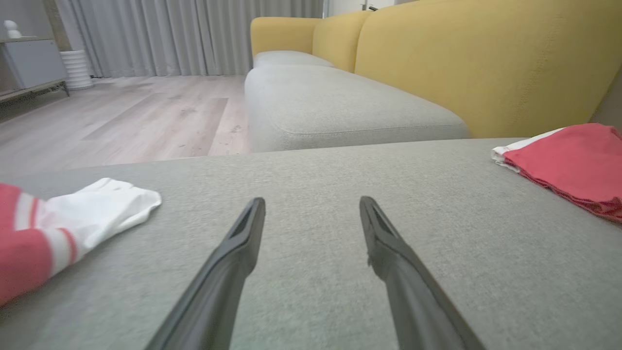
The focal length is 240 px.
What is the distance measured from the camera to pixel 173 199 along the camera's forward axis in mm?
220

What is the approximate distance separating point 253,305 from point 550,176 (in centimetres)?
32.8

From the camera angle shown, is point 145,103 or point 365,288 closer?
point 365,288

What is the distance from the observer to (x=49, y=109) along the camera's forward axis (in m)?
1.717

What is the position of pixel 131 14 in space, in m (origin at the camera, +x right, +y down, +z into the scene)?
(-2.081, -1.995, 2.640)

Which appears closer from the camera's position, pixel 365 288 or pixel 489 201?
pixel 365 288

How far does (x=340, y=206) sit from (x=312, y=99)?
511 mm

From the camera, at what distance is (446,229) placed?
0.624 ft

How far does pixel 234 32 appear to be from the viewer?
297.3 cm

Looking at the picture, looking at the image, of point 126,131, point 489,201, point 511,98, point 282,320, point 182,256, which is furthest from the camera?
point 126,131

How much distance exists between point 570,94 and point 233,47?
11.094 ft

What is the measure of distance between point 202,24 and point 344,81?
9.573 ft

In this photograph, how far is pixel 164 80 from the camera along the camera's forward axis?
276.0 cm

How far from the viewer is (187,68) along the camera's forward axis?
9.991 feet

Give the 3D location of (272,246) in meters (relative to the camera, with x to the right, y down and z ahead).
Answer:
(-0.028, 0.044, 0.172)

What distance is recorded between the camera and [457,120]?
64.8 cm

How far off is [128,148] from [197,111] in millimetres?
678

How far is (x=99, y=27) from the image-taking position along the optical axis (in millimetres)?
2617

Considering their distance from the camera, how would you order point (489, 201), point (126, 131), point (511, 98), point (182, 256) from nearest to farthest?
point (182, 256) < point (489, 201) < point (511, 98) < point (126, 131)

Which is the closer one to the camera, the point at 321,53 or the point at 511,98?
the point at 511,98

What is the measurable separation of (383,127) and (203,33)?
3285mm

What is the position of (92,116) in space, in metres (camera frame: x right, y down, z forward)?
(-1.507, -0.476, 1.578)

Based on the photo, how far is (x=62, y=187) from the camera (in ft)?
0.800
